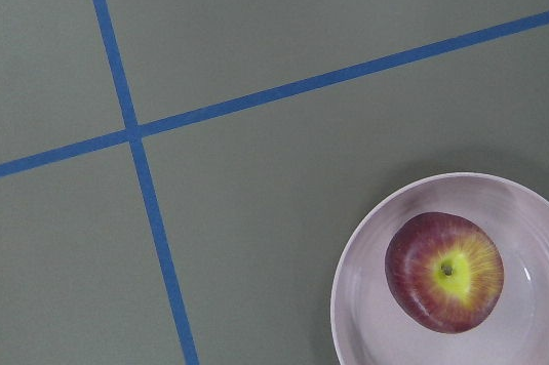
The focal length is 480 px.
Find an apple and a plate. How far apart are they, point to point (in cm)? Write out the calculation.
Apple: pixel (442, 262), depth: about 30.6 cm
Plate: pixel (545, 321), depth: about 36.5 cm
Gap across the image: about 11.5 cm
Depth gap = 36.5 - 30.6 = 5.9 cm
Straight-line distance = sqrt(gap across the image^2 + depth gap^2) = sqrt(11.5^2 + 5.9^2) = 12.9 cm
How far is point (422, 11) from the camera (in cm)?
39.1
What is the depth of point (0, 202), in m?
0.38
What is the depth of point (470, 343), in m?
0.37
